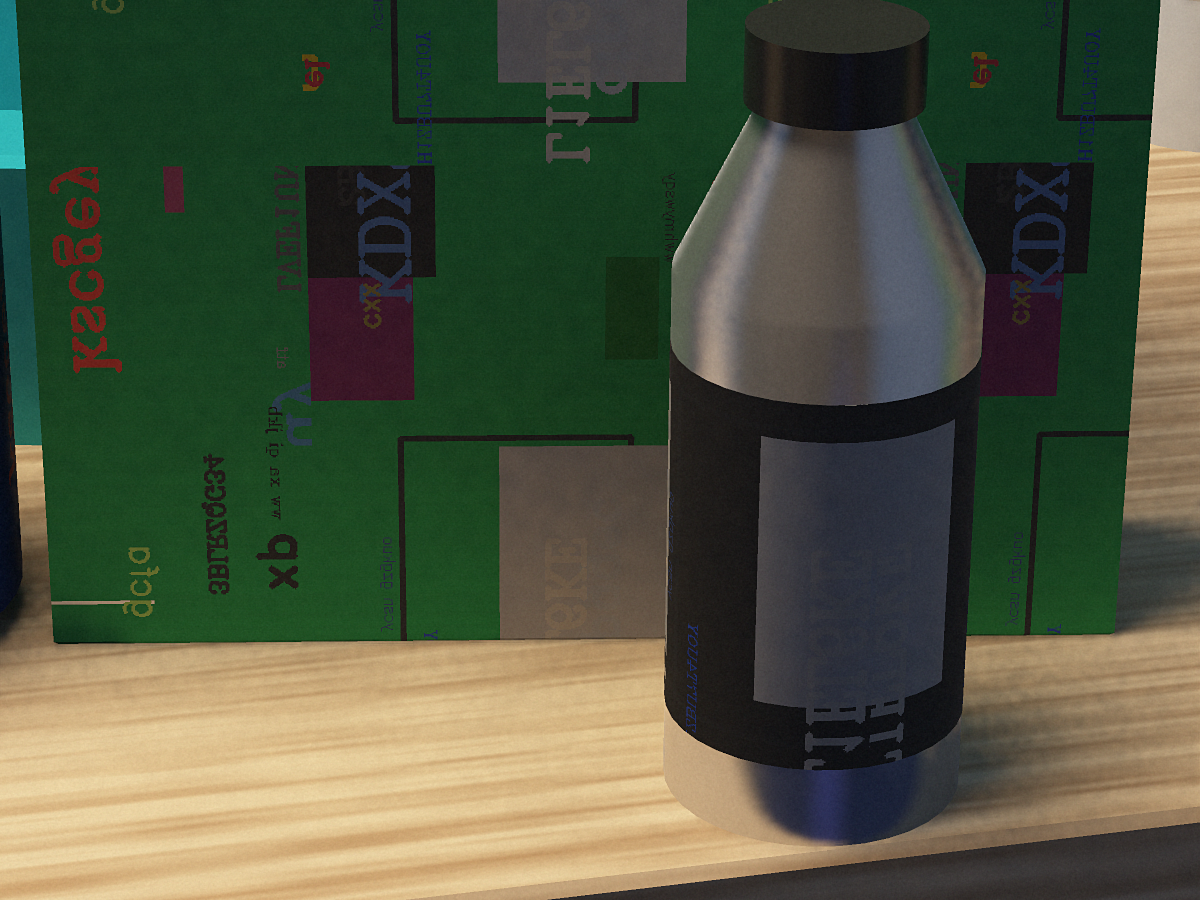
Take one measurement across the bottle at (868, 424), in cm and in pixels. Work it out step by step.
Actual span ≈ 5.1 cm
Edge pixels: (669, 415), (977, 429)
Span in pixels = √((977 − 669)² + (429 − 415)²) = 308 px
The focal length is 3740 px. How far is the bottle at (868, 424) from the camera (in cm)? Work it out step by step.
Depth = focal length × actual span / span in pixels = 3740 × 5.1 / 308 = 61.9 cm
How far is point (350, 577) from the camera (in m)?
0.70
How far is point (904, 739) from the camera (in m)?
0.64
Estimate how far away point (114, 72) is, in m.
0.66
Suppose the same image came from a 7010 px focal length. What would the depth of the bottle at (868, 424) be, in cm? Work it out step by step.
Depth = focal length × actual span / span in pixels = 7010 × 5.1 / 308 = 116.1 cm
